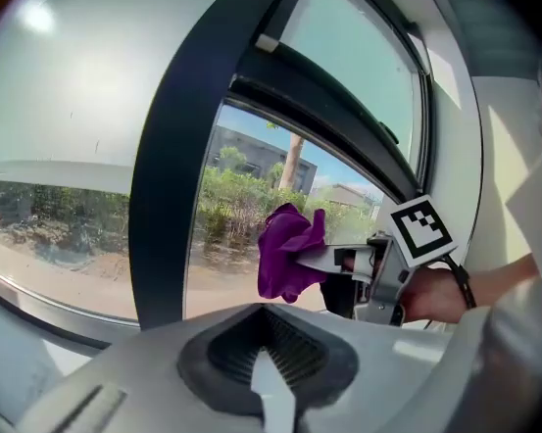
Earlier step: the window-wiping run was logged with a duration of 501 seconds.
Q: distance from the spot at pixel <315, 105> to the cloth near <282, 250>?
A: ~29.1 centimetres
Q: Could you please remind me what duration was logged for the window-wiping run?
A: The logged duration was 501 seconds.
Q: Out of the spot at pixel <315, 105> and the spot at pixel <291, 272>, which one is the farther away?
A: the spot at pixel <315, 105>
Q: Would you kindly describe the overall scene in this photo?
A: The photo shows a dark-framed window seen through a wide-angle lens, with a gripper holding a purple cloth in front of the glass. A person's hand and forearm are visible on the right. Outside there are green plants, a tree trunk, a building and a blue sky.
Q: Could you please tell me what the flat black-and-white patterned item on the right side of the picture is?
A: It is a square fiducial marker tag with a black-and-white pattern.
